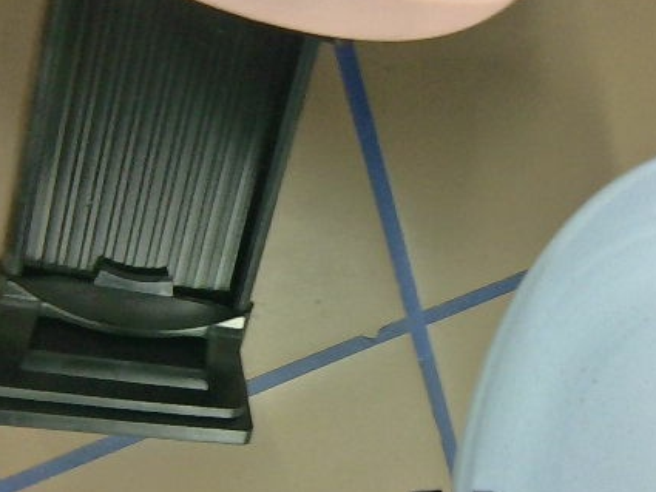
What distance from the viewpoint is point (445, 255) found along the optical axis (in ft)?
1.298

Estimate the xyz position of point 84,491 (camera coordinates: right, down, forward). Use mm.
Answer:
(-128, 129, 385)

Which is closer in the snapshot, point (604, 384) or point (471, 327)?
point (604, 384)

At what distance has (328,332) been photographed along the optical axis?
392 mm

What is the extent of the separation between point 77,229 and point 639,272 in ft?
0.798

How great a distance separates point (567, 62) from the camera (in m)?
0.378

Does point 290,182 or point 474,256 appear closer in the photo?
point 290,182

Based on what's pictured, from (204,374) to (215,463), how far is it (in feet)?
0.310

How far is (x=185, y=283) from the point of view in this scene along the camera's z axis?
34.8 centimetres

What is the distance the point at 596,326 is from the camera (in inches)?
7.34

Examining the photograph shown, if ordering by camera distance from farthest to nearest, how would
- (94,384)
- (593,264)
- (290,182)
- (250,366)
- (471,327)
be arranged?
(471,327), (250,366), (290,182), (94,384), (593,264)

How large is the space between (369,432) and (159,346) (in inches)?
5.75

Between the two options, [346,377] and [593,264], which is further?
[346,377]

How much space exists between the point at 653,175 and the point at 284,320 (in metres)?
0.244

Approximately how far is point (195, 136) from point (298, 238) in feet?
0.248

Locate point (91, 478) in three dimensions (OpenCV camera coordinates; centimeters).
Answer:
(-12.4, 12.3, 38.4)

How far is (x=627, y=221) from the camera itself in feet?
0.574

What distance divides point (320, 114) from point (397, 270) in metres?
0.095

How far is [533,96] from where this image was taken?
37.9 cm

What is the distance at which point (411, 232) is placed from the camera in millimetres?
386

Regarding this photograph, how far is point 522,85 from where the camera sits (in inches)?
14.81

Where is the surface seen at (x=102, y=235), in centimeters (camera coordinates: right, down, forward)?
(-10.1, -0.5, 33.4)

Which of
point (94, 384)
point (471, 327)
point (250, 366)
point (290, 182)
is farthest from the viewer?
point (471, 327)
